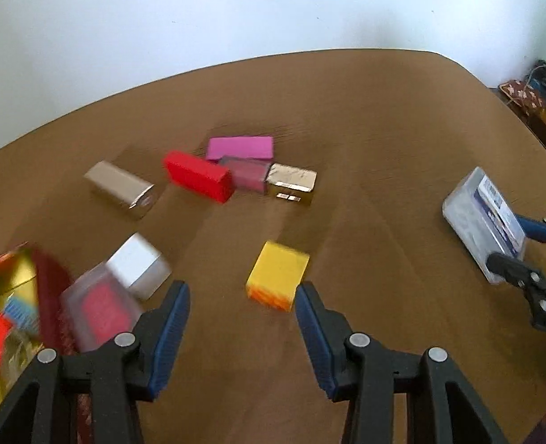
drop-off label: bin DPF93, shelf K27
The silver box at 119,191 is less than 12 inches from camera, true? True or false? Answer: true
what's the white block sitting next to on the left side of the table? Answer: it's next to a clear container with something pink inside.
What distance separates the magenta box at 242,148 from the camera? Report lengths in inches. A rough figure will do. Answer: approx. 10 inches
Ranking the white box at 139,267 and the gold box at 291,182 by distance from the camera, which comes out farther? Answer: the gold box
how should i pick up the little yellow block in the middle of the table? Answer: gently, by its sides
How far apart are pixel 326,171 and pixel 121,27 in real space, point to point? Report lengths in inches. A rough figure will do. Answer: approx. 14 inches
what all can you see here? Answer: there's a brown table with small red, purple, gold, yellow and white blocks, a clear container with something pink in it, a dark red container of colorful things, a silvery package and some gripper fingers.
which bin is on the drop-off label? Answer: bin DPF93
